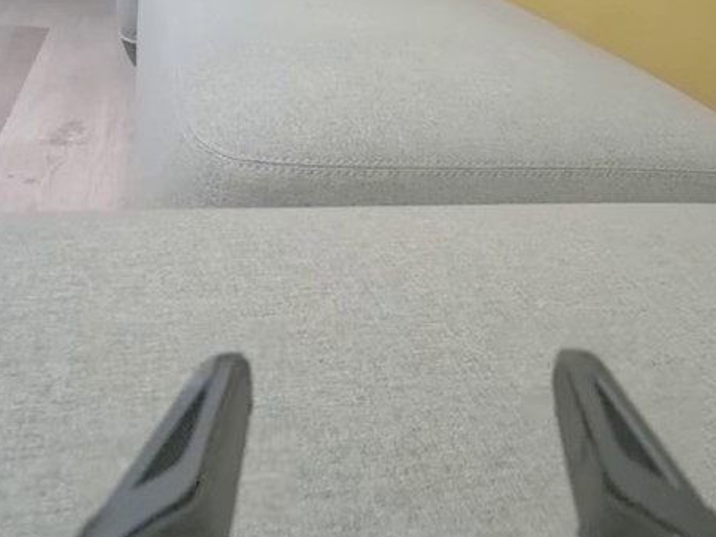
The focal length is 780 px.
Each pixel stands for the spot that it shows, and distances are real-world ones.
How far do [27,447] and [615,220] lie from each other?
31.3 centimetres

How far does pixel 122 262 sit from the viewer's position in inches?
11.96

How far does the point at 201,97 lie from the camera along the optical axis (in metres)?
0.631

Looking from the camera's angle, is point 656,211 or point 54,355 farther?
point 656,211

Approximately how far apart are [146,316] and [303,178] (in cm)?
29.8

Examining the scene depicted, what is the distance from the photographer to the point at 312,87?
24.56 inches

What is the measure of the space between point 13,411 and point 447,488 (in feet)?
0.396

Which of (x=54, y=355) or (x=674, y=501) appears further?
(x=54, y=355)

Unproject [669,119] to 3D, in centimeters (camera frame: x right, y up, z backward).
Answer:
(27.8, 13.3, -68.4)

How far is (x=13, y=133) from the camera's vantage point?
1.455 meters

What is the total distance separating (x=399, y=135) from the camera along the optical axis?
0.584m

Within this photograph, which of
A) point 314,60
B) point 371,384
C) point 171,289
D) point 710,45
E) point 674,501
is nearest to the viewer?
point 674,501

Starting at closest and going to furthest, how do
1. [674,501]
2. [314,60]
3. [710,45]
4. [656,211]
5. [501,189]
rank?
1. [674,501]
2. [656,211]
3. [501,189]
4. [314,60]
5. [710,45]

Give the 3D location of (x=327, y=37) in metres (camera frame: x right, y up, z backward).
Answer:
(-0.028, 0.219, -0.749)

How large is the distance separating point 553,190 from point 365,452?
437 mm

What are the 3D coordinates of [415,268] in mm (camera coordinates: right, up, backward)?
(24, 0, -314)

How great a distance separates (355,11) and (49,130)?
0.852 metres

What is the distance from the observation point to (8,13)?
7.342 ft

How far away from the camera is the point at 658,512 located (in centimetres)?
7.2

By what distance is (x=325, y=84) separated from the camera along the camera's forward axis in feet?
2.069

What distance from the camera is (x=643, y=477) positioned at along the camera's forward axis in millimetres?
78

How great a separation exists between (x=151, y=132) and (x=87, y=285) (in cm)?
45.1

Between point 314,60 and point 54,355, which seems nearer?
point 54,355
